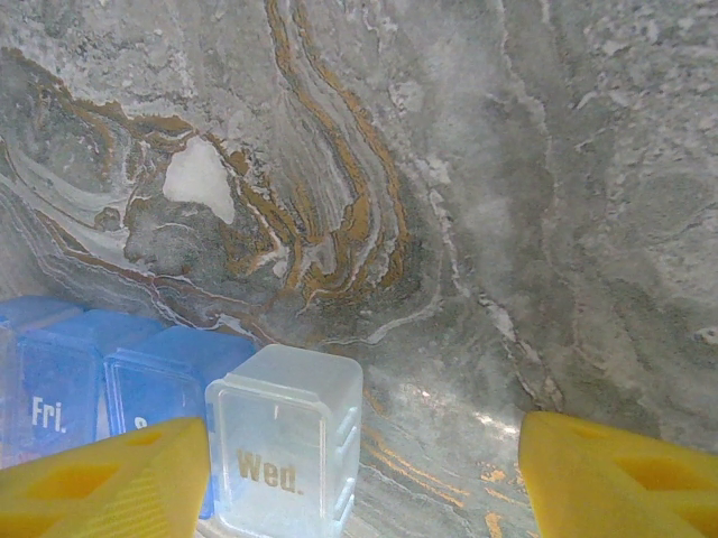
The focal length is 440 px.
the pill organizer at 285,411 alignment move from the gripper's centerline (millimeters; positive means left and up): 16, 10
